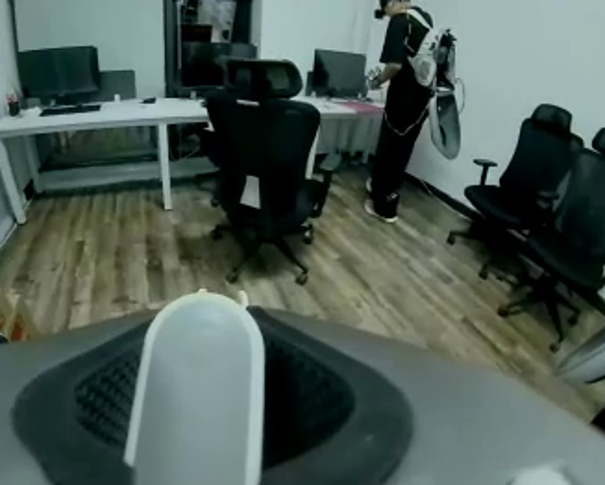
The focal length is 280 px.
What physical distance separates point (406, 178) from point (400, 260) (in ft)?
4.751

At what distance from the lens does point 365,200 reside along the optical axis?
2.602 m

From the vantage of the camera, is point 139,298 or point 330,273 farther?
point 330,273

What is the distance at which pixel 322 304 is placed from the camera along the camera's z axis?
1.570m

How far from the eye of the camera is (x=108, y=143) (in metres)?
2.433

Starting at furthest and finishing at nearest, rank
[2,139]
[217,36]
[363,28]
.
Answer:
[363,28] → [217,36] → [2,139]

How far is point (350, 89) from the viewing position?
2.624m

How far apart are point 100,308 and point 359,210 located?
80.44 inches

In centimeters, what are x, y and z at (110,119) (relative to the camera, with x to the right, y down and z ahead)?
(-117.3, -73.7, 133.3)

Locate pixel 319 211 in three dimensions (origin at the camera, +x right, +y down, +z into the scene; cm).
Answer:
(9.4, -16.4, 157.0)

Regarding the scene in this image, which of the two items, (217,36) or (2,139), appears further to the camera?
(217,36)

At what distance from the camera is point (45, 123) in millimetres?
1136

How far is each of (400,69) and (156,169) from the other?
2261 millimetres

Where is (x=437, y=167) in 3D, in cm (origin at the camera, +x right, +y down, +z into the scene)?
(136.8, -67.8, 275.5)

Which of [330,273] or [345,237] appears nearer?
[330,273]

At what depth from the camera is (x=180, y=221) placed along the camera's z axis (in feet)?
6.204

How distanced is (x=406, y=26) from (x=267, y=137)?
1342mm

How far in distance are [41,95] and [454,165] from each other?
3.591 m

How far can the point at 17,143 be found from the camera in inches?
53.40

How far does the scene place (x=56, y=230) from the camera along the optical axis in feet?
4.827

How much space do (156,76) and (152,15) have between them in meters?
0.548

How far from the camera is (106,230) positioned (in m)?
1.616

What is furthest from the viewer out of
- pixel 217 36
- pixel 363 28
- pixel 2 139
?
pixel 363 28
